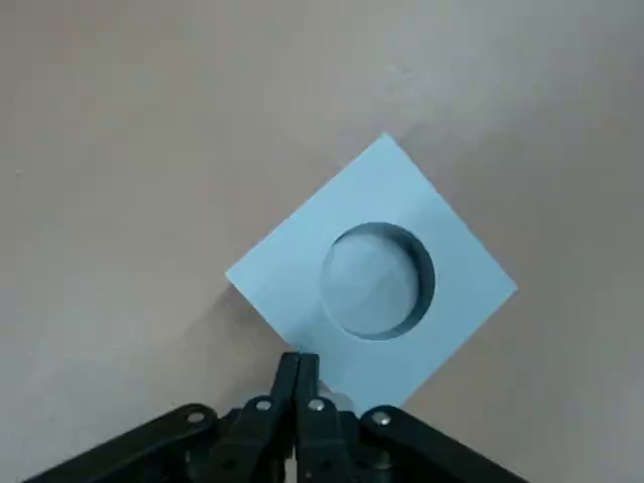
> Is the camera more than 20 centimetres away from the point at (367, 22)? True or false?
true
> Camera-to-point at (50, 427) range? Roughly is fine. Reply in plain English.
That's 22 centimetres.
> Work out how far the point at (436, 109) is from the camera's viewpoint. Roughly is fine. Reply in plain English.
Estimated at 25 centimetres.
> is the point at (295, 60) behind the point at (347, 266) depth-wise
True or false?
true
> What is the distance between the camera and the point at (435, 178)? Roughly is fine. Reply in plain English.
25 centimetres or so.
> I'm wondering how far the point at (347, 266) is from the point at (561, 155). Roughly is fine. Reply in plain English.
Roughly 19 centimetres.
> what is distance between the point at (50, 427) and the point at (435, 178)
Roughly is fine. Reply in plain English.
roughly 28 centimetres
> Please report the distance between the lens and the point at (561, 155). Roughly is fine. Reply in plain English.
The point at (561, 155) sits about 26 centimetres away.
